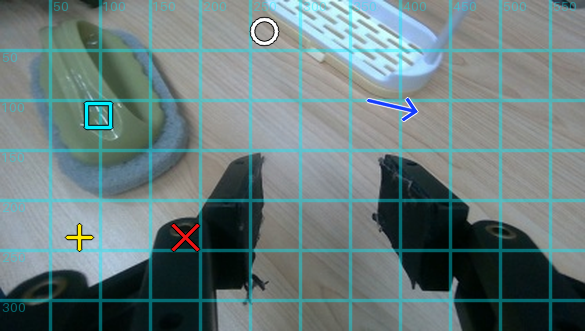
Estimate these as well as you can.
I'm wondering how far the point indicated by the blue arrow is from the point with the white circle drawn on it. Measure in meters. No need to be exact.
~0.15 m

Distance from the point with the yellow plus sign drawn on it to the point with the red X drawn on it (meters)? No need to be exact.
~0.16 m

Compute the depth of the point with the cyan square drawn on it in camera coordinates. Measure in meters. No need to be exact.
~0.17 m

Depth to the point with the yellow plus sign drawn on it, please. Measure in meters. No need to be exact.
~0.18 m

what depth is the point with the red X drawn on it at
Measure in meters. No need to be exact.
~0.07 m

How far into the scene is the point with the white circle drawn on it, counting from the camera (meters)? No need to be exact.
~0.26 m

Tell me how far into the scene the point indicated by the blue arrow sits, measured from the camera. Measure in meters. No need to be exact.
~0.24 m

